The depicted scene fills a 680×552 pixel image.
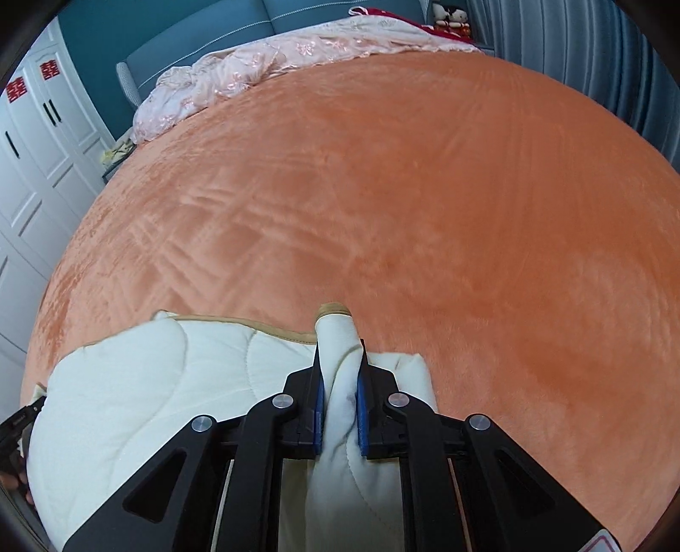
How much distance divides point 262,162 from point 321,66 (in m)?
0.794

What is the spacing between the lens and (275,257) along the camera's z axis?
206mm

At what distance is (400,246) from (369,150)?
0.492ft

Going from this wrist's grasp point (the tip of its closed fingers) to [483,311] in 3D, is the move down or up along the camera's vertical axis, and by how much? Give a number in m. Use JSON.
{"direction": "up", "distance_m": 0.021}

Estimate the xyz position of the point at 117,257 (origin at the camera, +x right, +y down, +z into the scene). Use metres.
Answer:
(-0.350, -0.044, 0.303)

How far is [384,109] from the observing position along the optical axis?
33.8cm

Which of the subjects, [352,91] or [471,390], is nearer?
[471,390]

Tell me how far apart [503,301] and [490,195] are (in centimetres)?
10.6

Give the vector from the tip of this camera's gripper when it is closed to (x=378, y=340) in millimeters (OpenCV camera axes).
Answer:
(21, -5, 20)

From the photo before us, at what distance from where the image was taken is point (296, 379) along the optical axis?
0.096m

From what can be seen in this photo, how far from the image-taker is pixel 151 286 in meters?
0.235

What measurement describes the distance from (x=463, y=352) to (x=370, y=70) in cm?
76.0

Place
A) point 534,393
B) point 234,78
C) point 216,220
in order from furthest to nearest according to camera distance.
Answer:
point 234,78, point 216,220, point 534,393

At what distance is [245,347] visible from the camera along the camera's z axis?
14.9 centimetres

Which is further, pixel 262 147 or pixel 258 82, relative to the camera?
pixel 258 82

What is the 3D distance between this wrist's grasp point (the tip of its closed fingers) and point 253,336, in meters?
0.061

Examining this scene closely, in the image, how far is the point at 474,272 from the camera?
0.512 feet

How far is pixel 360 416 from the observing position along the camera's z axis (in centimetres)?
7.9

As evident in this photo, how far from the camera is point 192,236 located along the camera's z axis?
0.851 feet

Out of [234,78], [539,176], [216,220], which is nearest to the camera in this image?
[539,176]

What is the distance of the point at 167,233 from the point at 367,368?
0.312 metres

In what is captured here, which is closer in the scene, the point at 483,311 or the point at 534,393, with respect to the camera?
the point at 534,393

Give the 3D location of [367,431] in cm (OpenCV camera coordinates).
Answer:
(0.8, 4.4, 7.2)

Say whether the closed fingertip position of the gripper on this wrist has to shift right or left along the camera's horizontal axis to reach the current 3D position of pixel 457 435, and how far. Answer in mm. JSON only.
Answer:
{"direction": "right", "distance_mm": 36}

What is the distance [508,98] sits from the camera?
0.324m

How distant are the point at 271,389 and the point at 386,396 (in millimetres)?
68

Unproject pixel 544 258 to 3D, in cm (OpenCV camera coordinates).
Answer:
(14.6, -2.0, 14.7)
